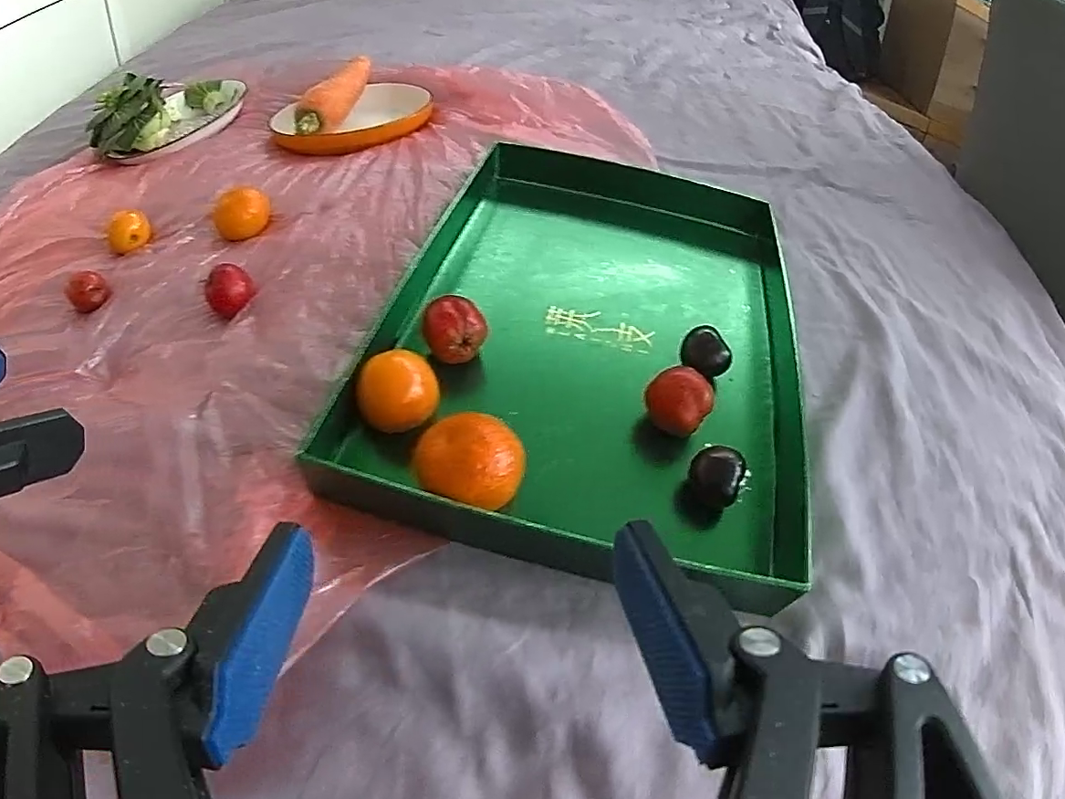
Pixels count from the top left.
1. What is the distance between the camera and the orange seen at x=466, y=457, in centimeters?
About 22.1 cm
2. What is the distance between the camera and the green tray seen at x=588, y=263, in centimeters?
About 35.4 cm
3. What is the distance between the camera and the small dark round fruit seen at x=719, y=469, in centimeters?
About 23.1 cm
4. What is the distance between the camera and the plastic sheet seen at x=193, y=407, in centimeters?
About 27.6 cm
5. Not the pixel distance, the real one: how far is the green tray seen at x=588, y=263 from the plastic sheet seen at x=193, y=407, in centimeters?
About 25.5 cm
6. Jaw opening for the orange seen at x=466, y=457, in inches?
About 1.8 in
